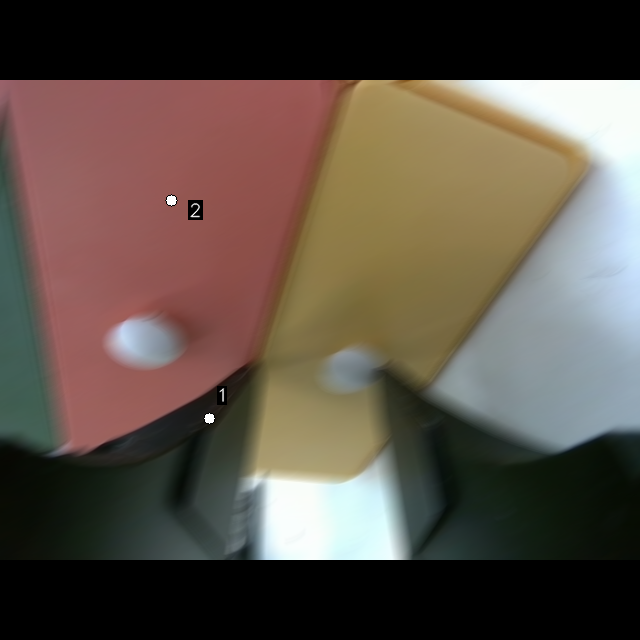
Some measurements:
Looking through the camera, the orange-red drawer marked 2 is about 10.3 cm away.
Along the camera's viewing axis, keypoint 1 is 9.2 cm out.
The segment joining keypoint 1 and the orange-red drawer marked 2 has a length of 5.7 cm.
